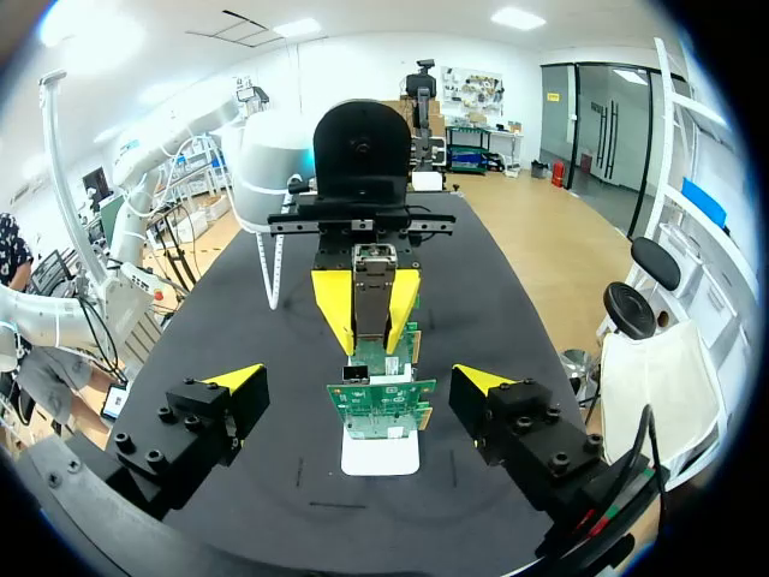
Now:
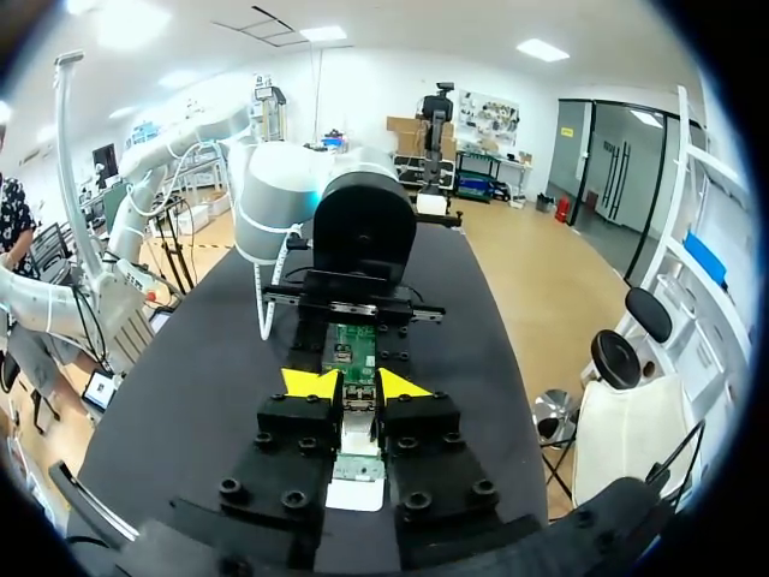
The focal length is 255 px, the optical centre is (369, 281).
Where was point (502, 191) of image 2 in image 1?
[496, 162]
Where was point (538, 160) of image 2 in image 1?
[528, 128]
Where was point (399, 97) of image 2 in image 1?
[381, 82]
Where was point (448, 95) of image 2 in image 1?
[430, 72]
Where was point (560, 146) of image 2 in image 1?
[548, 111]
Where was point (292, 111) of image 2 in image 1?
[276, 108]
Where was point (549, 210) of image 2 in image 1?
[545, 176]
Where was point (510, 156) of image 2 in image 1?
[499, 127]
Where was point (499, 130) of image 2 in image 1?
[485, 102]
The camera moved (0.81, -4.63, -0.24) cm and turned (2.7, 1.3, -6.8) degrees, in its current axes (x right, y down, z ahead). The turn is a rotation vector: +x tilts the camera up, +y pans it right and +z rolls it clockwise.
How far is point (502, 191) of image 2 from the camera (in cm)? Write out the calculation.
Same point in image 1: (496, 162)
Lens distortion: too large to triangulate
Estimated depth ≈ 348.3 cm
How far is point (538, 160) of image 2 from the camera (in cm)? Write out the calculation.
Same point in image 1: (528, 128)
Lens distortion: too large to triangulate
Estimated depth ≈ 328.5 cm
